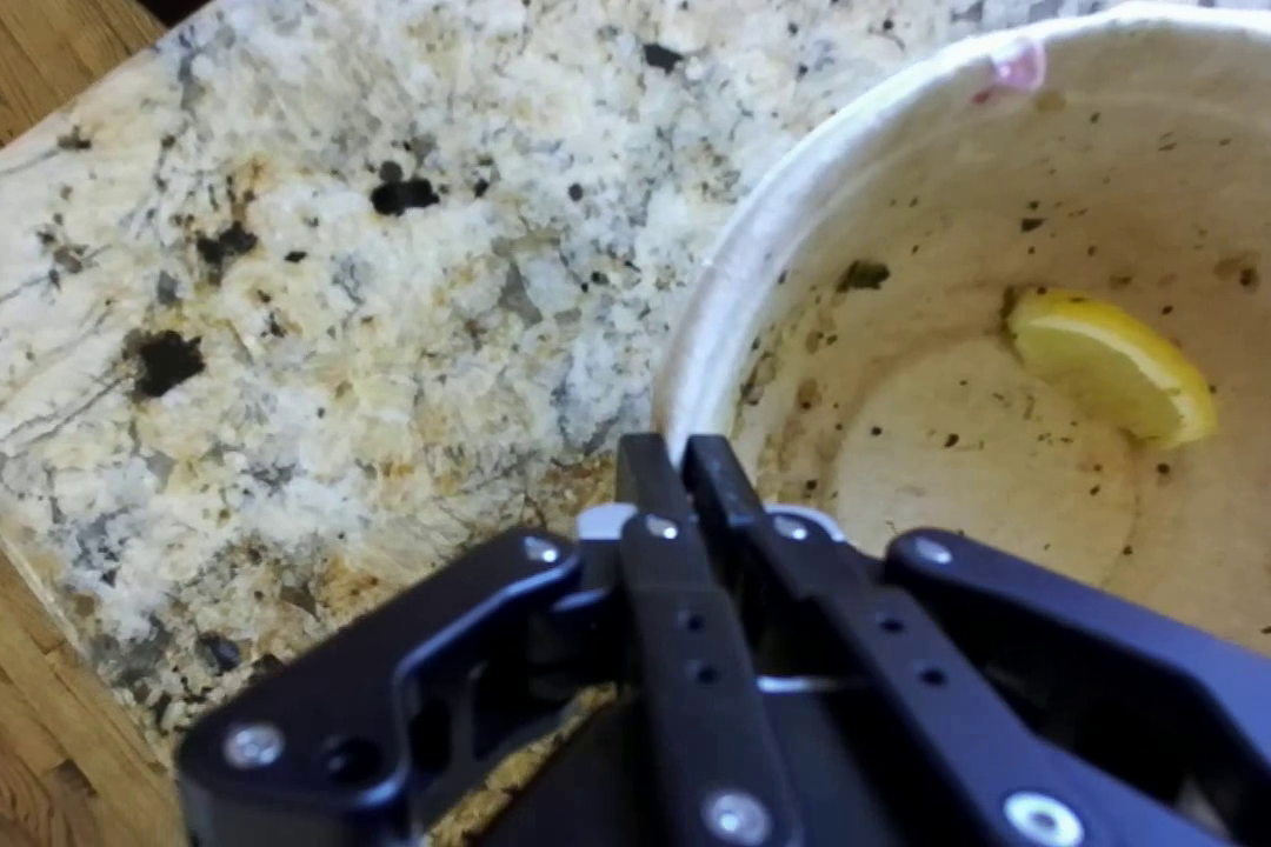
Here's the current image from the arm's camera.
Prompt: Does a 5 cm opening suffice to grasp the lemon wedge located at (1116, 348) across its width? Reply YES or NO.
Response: YES

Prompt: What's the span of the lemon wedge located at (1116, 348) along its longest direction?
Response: 56 mm

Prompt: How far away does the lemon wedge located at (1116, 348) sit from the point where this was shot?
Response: 203 mm

